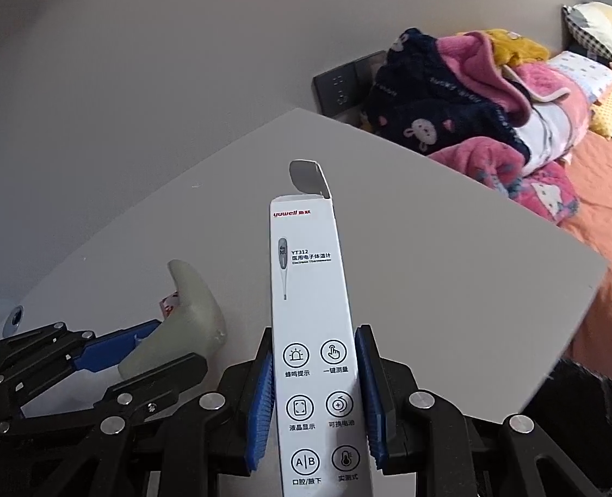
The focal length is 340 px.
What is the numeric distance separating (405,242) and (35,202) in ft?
1.57

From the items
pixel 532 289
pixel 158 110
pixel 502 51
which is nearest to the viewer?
pixel 532 289

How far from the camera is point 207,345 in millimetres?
161

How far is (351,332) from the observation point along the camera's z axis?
105 millimetres

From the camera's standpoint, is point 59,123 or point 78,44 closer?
point 78,44

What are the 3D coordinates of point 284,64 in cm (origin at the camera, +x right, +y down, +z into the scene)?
(-3.6, -29.0, 47.2)

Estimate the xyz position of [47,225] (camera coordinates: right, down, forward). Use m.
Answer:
(-0.381, -0.035, 0.381)

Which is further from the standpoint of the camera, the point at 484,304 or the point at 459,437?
the point at 484,304

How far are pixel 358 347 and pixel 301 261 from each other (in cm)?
3.7

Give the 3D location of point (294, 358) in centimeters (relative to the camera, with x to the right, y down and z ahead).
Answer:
(-0.4, 3.4, 10.0)

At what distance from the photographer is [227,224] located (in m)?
0.36

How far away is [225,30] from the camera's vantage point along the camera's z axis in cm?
39.1

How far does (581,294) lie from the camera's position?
19.6 cm

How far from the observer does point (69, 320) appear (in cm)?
33.1

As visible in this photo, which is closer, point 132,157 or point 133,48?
point 133,48

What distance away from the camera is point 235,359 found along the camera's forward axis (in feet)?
0.81

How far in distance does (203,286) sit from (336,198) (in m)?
0.20

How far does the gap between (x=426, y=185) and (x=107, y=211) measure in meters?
0.43

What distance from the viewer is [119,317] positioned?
31.2 cm

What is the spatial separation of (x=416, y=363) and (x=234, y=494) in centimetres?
15.5

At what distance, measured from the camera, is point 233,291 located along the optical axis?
0.968 ft

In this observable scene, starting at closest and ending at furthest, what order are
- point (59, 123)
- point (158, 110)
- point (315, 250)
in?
1. point (315, 250)
2. point (59, 123)
3. point (158, 110)

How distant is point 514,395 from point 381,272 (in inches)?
5.62
